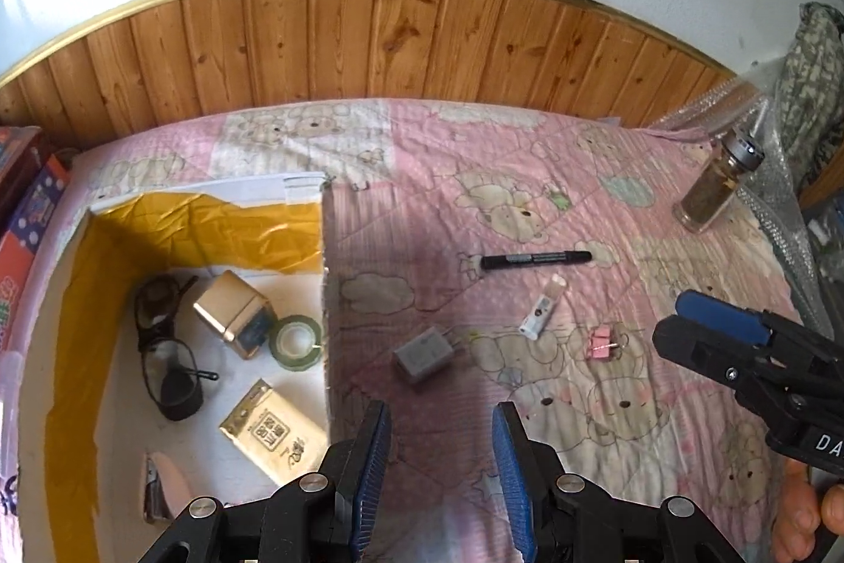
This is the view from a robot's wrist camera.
Would shoving the tan pack leftward bring it closer to the middle of the picture?
no
Would denying that the tan pack is to the right of the grey plug be a mistake?
no
If the camera were focused on the tan pack, would switching to the pink clip mean focusing nearer?
no
Would lifting the stapler straight up in the picture leave it on the left side of the image?
yes
For the stapler to be deleted by the crop, which half of the frame should be trimmed off, right or left?
left
